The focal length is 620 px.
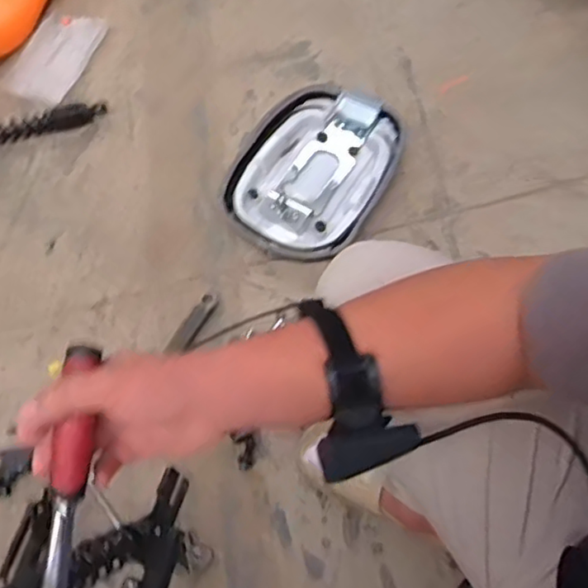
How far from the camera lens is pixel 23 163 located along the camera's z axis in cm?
120.5

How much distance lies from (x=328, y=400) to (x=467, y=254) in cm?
71.4

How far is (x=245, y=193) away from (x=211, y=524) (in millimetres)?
552

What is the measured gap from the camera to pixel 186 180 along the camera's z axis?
1158 millimetres

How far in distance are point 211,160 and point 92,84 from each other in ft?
1.051

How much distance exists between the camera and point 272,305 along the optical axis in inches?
40.67

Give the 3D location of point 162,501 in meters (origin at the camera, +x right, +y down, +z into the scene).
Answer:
(-0.172, 0.271, 0.805)

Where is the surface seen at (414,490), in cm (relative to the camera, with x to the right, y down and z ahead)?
(10.8, 17.4, 54.8)

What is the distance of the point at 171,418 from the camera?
1.369 feet

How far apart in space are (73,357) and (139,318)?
0.638 metres

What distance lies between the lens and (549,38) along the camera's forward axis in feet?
4.073

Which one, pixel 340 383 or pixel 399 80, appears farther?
pixel 399 80

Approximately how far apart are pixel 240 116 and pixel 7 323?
1.919 feet

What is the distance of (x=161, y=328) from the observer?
1037 mm

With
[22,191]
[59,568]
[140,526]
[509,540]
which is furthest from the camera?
[22,191]

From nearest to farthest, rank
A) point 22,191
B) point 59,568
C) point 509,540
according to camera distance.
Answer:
1. point 59,568
2. point 509,540
3. point 22,191

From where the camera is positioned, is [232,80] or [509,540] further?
[232,80]

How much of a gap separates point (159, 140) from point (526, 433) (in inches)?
37.01

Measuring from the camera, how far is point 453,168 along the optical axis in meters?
1.133

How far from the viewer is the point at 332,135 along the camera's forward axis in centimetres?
116.8

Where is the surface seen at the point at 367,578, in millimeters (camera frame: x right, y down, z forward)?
(101, 393, 850)

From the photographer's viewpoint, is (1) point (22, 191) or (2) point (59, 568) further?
(1) point (22, 191)

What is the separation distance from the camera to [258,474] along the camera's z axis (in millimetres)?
916
